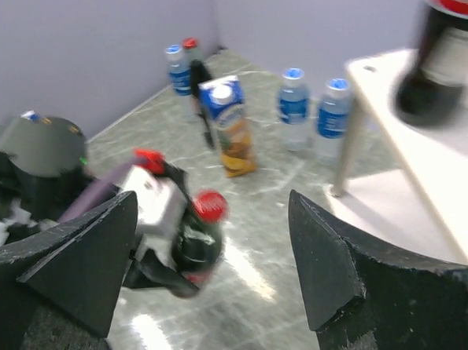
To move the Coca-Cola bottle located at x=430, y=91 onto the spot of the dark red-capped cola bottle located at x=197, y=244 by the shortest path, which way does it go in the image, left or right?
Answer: left
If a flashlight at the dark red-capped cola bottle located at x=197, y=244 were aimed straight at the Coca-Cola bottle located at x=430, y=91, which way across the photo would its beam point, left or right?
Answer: right
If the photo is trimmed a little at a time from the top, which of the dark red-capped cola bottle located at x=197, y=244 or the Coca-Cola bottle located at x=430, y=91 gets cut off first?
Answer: the Coca-Cola bottle
